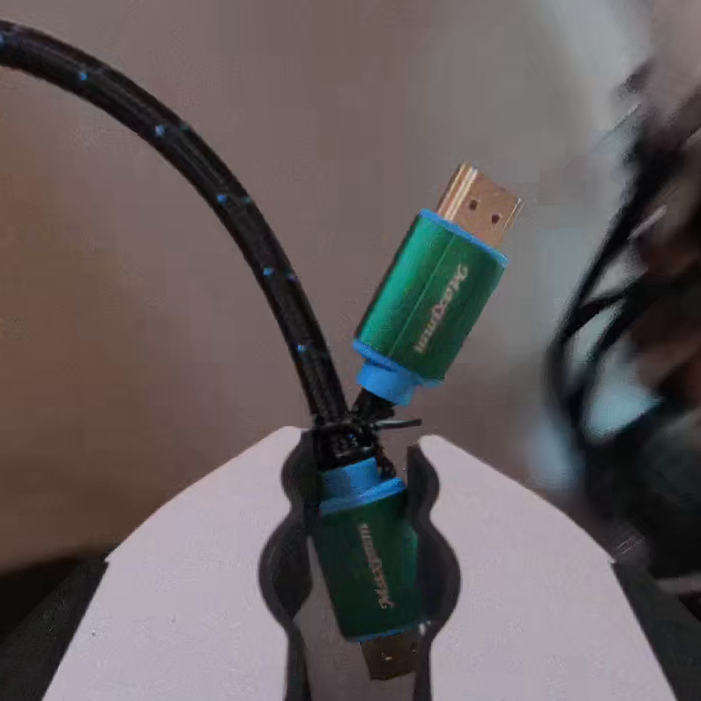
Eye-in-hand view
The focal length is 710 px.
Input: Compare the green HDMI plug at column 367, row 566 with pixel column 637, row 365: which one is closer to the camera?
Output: the green HDMI plug at column 367, row 566
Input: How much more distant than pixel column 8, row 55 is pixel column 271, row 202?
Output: 193 millimetres
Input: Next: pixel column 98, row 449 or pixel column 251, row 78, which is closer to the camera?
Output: pixel column 98, row 449
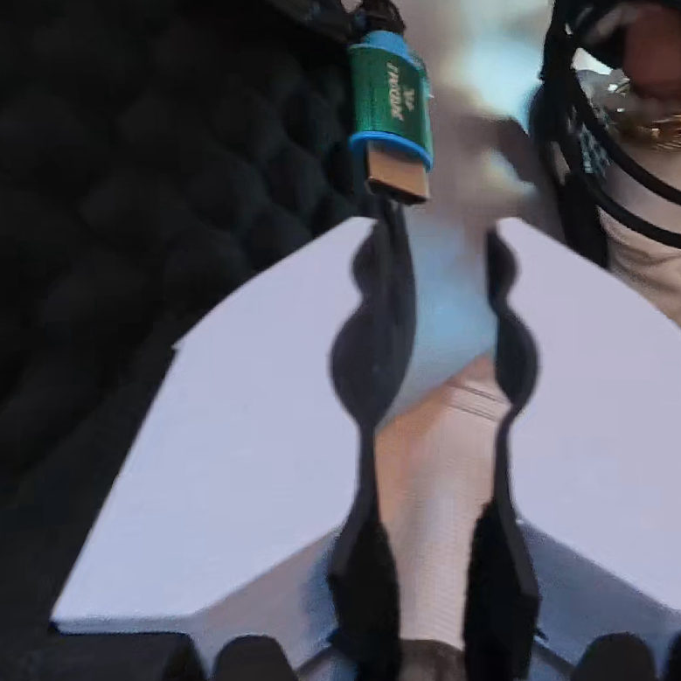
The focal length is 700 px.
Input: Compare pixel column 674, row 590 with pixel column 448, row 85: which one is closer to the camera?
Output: pixel column 674, row 590
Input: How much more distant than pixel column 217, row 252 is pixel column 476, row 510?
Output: 109 millimetres
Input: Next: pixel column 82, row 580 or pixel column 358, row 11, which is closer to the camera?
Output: pixel column 82, row 580
